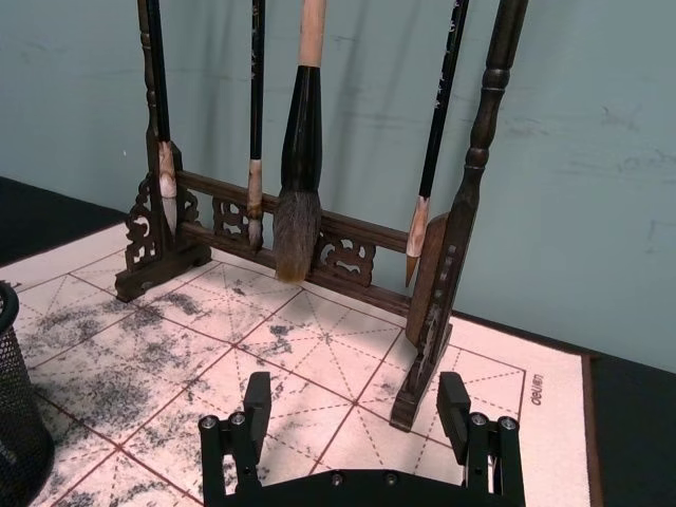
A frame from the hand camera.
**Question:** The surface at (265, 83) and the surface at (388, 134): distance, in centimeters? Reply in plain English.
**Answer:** It's about 13.5 cm.

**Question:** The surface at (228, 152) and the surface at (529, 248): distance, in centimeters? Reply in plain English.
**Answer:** It's about 31.8 cm.

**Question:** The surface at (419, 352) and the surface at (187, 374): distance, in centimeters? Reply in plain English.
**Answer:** It's about 15.8 cm.

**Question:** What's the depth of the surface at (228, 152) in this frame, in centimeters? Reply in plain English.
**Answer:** It's about 45.2 cm away.

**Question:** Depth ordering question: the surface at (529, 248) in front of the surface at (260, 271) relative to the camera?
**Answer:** Yes

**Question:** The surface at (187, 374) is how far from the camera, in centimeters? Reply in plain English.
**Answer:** About 28.5 cm.

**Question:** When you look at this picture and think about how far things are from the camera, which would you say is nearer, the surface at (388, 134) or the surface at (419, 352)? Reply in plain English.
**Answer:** The surface at (419, 352) is closer to the camera.

